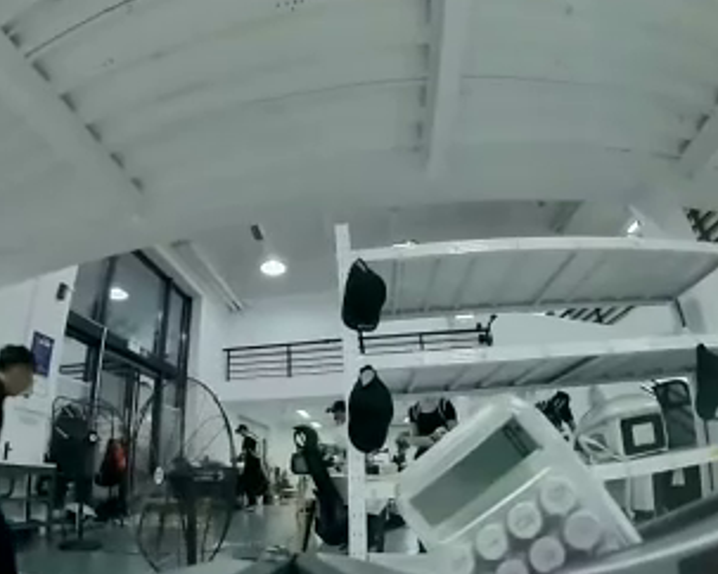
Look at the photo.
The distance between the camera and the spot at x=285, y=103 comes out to 6.3 ft.
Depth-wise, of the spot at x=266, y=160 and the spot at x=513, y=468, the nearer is the spot at x=513, y=468.
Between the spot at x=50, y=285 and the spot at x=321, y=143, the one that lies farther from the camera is the spot at x=50, y=285.
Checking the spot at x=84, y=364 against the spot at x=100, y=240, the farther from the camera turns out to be the spot at x=84, y=364.
